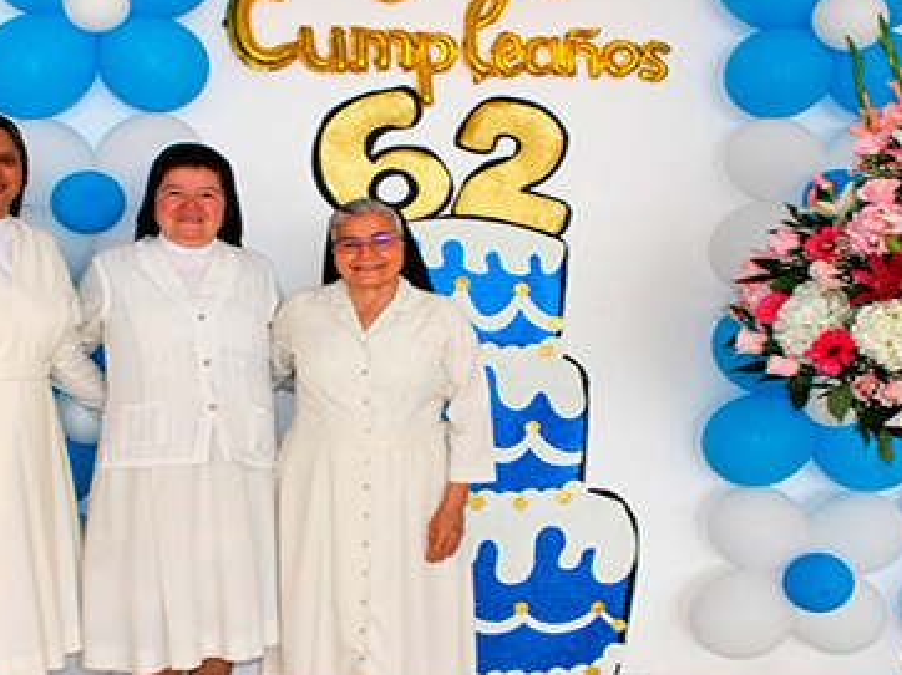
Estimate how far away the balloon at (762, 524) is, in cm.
370.9
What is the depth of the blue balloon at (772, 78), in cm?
363.3
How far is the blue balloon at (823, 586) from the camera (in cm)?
366.2
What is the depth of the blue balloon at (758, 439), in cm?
362.5
